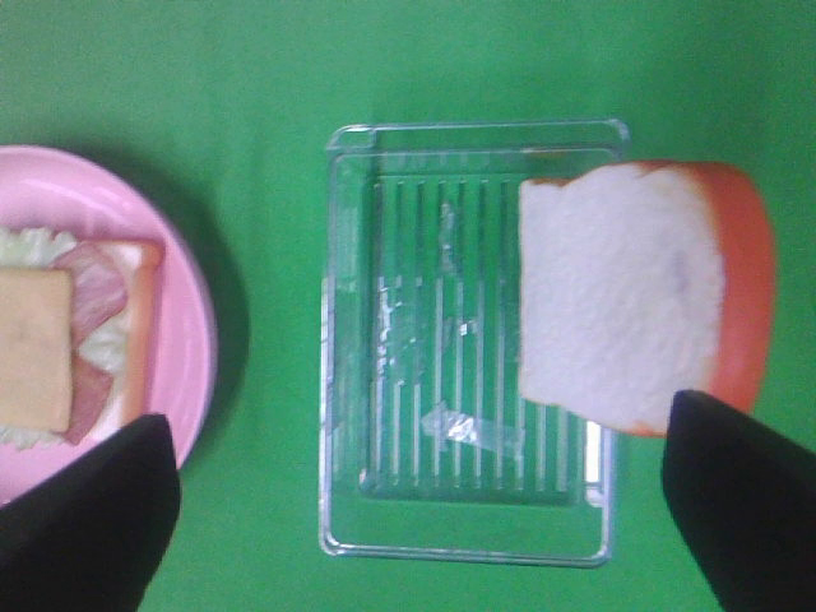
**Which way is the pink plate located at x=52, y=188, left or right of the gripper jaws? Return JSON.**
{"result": "left"}

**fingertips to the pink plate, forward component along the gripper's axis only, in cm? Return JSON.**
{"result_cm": 24.8}

